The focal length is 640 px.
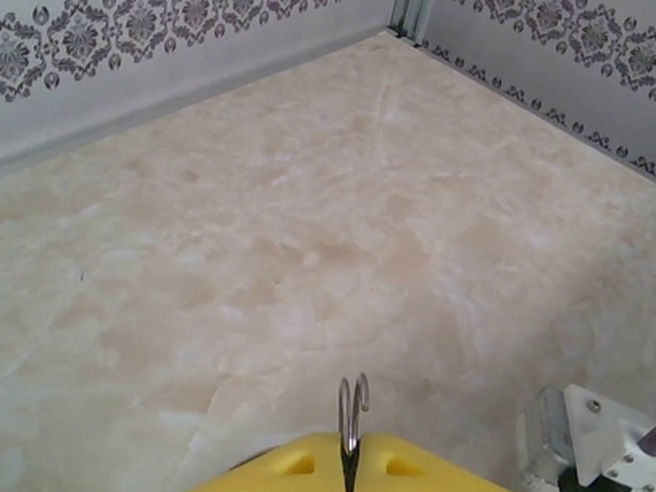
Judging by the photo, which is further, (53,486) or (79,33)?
(79,33)

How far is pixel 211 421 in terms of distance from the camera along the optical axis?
37.5 cm

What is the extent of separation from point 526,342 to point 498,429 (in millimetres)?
80

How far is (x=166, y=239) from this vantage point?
47.4cm

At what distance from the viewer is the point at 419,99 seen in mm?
680

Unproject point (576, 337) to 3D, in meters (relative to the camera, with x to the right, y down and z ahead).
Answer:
(0.184, 0.068, 0.466)

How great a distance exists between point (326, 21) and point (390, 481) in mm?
731

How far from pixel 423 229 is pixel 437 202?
0.042 meters

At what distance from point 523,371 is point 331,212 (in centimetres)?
19.7

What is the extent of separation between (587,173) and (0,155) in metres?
0.538

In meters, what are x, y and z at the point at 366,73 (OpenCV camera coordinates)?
(0.043, -0.192, 0.703)

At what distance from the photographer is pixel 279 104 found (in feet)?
2.069

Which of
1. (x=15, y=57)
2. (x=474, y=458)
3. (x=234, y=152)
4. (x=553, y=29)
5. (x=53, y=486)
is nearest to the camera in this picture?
(x=53, y=486)

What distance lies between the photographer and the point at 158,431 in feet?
1.199

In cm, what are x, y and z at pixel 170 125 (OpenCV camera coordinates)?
(-14.3, -11.0, 57.7)

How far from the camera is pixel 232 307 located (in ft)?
1.438

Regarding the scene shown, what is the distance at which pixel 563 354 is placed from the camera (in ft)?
1.482

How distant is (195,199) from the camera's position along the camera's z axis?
1.678 ft

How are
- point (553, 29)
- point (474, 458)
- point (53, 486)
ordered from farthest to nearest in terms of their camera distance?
point (553, 29) > point (474, 458) > point (53, 486)

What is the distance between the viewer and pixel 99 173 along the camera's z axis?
0.515 meters

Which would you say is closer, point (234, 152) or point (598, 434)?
point (598, 434)

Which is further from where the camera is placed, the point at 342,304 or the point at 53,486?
the point at 342,304

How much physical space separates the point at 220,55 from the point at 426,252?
310 millimetres
